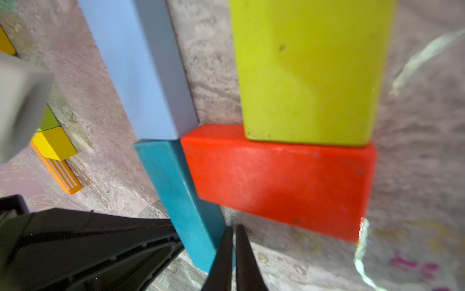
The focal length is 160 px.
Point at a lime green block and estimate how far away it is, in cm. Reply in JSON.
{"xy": [49, 123], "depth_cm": 15.9}
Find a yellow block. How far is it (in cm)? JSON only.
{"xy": [310, 46], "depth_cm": 3.3}
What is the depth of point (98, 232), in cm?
8.6
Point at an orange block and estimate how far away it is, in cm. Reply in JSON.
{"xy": [60, 171], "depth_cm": 21.1}
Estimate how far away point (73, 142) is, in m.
0.170
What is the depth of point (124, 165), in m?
0.134
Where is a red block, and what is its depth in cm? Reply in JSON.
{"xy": [304, 186], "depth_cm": 4.7}
